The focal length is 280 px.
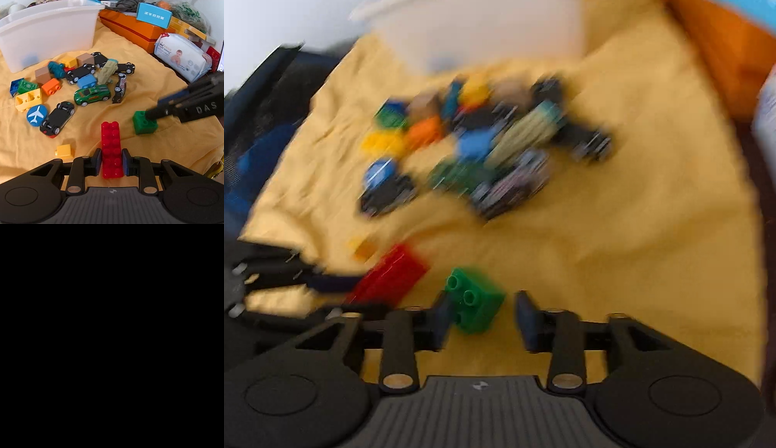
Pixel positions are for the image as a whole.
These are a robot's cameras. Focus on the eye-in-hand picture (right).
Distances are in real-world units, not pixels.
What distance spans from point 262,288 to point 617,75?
341mm

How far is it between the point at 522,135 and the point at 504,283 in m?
0.11

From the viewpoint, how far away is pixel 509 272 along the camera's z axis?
0.18m

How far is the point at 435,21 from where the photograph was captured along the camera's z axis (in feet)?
0.83

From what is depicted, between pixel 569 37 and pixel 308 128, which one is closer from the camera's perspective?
pixel 569 37

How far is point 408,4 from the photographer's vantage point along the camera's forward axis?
0.749 ft

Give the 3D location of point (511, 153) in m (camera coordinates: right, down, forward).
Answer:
(0.009, -0.054, 0.214)

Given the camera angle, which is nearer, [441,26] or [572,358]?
[572,358]

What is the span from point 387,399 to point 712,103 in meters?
0.28

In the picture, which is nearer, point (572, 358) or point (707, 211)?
point (572, 358)

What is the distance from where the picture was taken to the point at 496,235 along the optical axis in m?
0.20

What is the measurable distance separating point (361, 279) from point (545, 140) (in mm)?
172

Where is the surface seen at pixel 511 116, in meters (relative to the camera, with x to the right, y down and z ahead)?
(0.010, -0.090, 0.230)

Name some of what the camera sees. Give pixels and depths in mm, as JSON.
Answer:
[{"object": "green brick", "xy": [475, 304], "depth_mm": 146}]

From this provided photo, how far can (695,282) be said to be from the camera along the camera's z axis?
0.14 meters

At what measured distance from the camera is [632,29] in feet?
0.87

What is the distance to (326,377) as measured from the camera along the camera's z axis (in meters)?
0.05

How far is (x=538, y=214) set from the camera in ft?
0.64
